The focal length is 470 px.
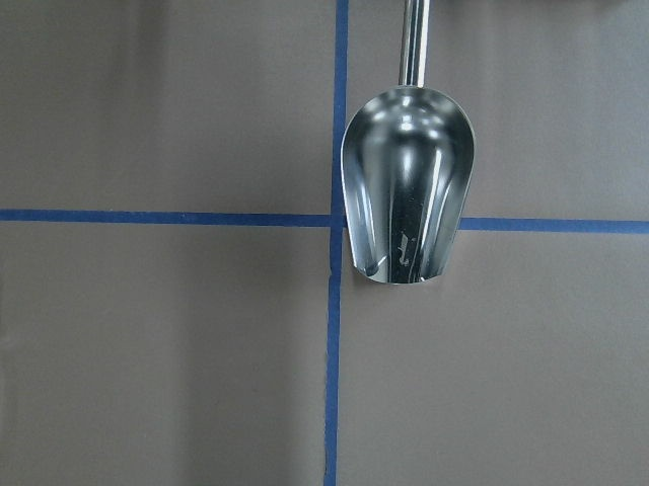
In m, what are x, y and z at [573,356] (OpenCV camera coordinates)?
(0.194, 0.091, 0.367)

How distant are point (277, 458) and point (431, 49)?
35.4 centimetres

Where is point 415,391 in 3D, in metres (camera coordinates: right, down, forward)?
(0.071, 0.119, 0.372)

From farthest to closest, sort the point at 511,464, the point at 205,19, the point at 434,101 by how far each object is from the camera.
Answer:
the point at 205,19 → the point at 511,464 → the point at 434,101

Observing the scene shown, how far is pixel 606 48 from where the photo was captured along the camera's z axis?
37.6 centimetres

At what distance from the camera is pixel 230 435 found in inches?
14.88

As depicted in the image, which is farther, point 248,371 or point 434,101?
point 248,371

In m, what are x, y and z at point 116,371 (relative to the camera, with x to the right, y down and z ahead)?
(-0.172, 0.107, 0.385)

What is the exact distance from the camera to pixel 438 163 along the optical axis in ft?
1.13

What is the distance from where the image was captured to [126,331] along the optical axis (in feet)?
1.27

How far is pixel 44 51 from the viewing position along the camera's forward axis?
0.40m

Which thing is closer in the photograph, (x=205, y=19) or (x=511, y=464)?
(x=511, y=464)

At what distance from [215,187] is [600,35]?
33.6 cm

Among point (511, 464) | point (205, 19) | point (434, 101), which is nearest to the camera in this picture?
point (434, 101)

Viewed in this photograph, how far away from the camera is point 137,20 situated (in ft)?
1.30

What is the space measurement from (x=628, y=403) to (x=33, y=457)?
48.0 cm

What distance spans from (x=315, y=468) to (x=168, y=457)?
12.0 cm

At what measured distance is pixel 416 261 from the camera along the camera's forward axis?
357mm

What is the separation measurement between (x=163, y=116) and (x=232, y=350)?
0.20 metres

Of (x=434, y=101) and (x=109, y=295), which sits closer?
(x=434, y=101)

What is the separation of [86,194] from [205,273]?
0.12 meters

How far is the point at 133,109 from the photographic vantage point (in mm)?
394

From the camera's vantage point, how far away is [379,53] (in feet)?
1.27
